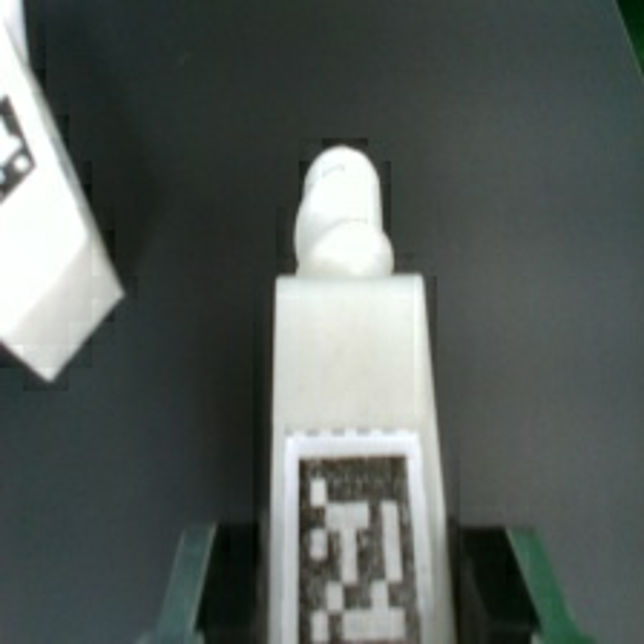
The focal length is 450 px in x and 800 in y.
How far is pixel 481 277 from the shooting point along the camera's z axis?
0.177 meters

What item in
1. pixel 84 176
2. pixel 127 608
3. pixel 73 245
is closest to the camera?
pixel 73 245

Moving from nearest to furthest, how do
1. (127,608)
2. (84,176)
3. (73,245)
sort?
1. (73,245)
2. (127,608)
3. (84,176)

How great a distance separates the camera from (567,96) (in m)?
0.192

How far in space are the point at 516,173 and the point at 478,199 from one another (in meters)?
0.017

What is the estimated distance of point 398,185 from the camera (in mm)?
181

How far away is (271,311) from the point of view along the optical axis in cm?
17.1

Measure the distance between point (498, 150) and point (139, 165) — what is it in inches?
5.63

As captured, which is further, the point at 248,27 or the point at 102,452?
the point at 248,27

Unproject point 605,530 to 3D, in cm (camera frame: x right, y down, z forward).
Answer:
(10.1, 4.4, 16.5)

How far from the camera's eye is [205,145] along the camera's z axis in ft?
0.588

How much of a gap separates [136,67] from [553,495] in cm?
18.5

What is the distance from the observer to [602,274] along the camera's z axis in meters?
0.180

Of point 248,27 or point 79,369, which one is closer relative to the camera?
point 79,369

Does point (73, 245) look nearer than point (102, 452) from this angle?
Yes

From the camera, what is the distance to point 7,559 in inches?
6.00

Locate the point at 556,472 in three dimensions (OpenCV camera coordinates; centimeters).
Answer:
(8.4, 3.2, 16.8)

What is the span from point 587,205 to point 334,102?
105 mm

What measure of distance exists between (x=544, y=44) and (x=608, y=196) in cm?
4.5

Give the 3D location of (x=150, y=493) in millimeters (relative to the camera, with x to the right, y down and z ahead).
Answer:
(-61, 34, 158)

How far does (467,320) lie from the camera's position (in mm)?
174

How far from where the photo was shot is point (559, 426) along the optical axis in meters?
0.170

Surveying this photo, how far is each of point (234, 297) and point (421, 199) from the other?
0.250 ft
